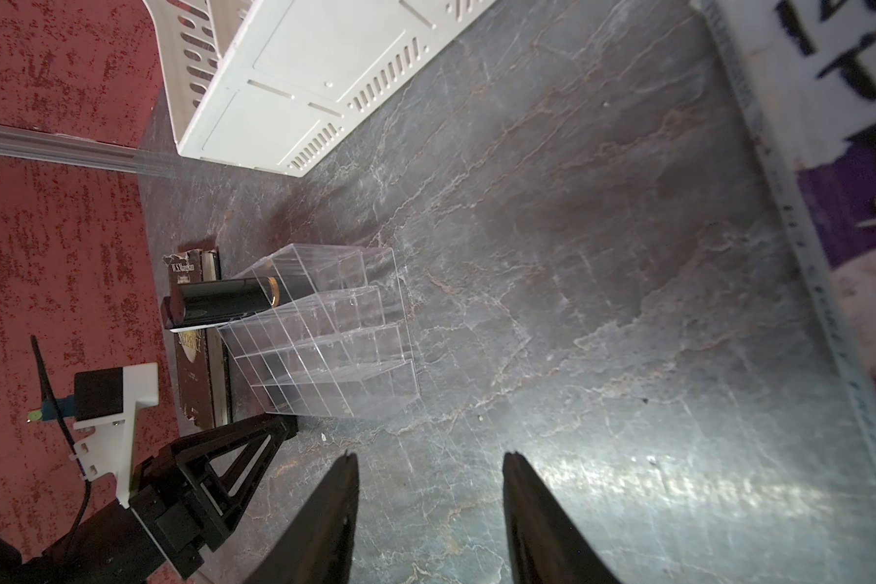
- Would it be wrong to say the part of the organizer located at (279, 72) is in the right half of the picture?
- yes
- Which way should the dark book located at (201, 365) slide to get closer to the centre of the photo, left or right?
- right
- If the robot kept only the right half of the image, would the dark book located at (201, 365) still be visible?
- no
